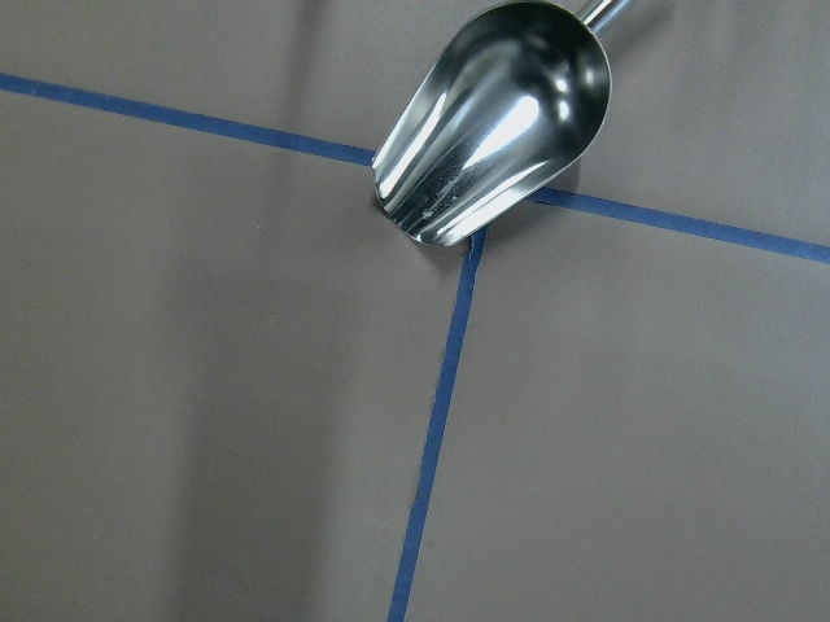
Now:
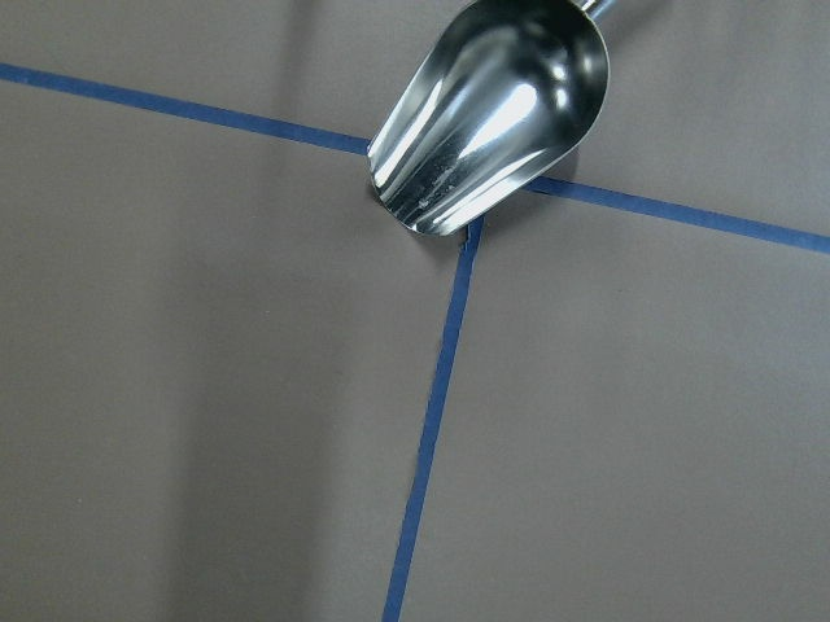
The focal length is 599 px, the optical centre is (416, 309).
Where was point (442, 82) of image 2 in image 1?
[446, 94]
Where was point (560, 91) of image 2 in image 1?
[563, 103]
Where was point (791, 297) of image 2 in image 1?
[791, 306]
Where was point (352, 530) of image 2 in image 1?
[356, 538]
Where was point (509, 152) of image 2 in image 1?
[512, 163]
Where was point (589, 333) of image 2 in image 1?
[591, 342]
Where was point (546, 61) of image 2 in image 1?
[548, 74]
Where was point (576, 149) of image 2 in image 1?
[578, 161]
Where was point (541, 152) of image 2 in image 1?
[544, 163]
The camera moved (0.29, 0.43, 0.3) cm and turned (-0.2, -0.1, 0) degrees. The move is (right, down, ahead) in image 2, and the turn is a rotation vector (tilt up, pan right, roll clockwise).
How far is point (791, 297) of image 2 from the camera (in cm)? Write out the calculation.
Match in image 1: (791, 306)
Lens distortion: small
With the camera's turn undone = (791, 306) rotated by (0.2, 0.1, 0) degrees = (792, 304)
Parallax in y = 304 - 297 = 7 px, too small to triangulate
Estimated depth ≈ 36.8 cm
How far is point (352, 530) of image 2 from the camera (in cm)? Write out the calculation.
Match in image 1: (356, 538)
Lens distortion: small
With the camera's turn undone = (356, 538) rotated by (0.2, 0.1, 0) degrees = (357, 536)
Parallax in y = 536 - 530 = 6 px, too small to triangulate
Estimated depth ≈ 36.9 cm
